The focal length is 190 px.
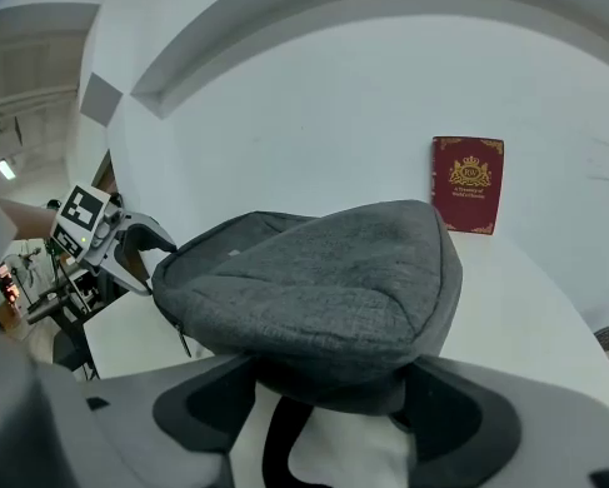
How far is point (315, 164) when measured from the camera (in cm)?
54.7

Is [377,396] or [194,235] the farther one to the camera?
[194,235]

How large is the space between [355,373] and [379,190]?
50.1 centimetres

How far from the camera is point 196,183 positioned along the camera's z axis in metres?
0.816

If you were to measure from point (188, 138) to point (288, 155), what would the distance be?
0.541 meters

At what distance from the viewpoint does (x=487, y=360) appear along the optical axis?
116 mm

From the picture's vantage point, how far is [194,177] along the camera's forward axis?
2.659 feet

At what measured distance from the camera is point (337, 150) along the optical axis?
1.656 ft

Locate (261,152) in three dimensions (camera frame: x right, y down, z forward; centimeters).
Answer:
(-14.6, -31.1, 61.1)

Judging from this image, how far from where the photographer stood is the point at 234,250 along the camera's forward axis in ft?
1.204

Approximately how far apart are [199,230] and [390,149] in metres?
0.938

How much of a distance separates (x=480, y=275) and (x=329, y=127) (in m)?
0.507

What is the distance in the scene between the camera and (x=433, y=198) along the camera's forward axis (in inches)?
15.91

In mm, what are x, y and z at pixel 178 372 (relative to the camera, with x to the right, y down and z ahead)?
(-58, 56, 67)

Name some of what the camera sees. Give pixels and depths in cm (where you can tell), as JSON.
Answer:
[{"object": "red book", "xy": [468, 184], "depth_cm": 33.8}, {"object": "black strap", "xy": [280, 443]}]

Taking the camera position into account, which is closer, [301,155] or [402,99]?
[402,99]

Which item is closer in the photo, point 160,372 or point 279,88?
point 160,372

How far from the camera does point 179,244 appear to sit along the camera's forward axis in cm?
95.6
